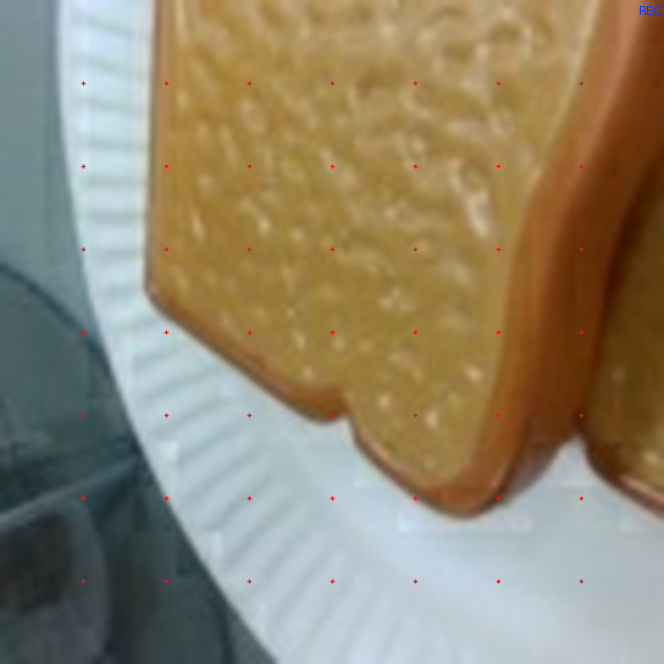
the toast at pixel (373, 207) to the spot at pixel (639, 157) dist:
3.3 cm
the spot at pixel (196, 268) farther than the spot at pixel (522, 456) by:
3.5 cm
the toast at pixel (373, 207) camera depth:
10.9 cm
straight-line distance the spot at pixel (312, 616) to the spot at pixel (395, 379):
9.1 cm
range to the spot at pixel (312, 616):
18.4 cm
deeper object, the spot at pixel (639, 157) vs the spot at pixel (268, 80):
the spot at pixel (268, 80)
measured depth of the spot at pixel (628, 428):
11.4 cm
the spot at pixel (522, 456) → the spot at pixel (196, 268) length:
6.5 cm
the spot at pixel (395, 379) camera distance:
11.2 cm
